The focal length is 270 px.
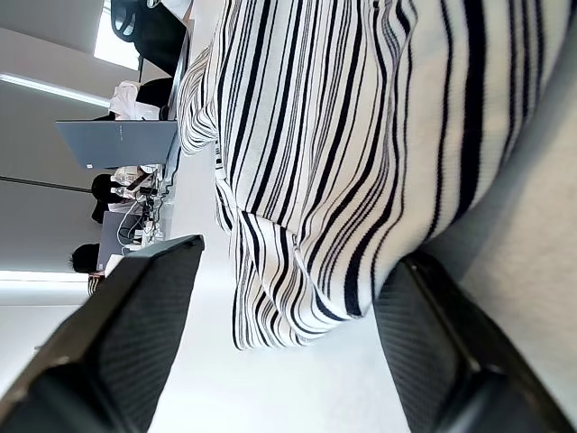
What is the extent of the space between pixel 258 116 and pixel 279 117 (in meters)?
0.019

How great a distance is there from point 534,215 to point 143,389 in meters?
0.104

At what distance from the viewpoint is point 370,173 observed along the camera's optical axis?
0.089m

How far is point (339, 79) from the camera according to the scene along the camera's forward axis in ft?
0.378

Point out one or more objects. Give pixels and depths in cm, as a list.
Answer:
- striped fabric (315, 135): 12.5 cm

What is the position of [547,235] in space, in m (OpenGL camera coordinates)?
(0.062, -0.001, -0.065)

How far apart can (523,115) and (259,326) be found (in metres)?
0.140

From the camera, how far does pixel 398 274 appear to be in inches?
2.81

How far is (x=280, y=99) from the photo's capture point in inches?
5.98

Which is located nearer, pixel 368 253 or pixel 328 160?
pixel 368 253

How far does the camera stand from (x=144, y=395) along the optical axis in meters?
0.066

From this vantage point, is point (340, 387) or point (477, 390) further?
point (340, 387)

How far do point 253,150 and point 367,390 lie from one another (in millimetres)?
136

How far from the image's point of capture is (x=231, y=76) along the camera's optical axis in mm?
181

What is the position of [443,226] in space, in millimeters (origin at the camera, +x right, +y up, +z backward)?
(40, 1, -71)

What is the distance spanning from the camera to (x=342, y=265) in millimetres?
77

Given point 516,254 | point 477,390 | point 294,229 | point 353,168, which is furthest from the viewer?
point 294,229

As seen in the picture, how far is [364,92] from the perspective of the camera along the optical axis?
10.2 centimetres
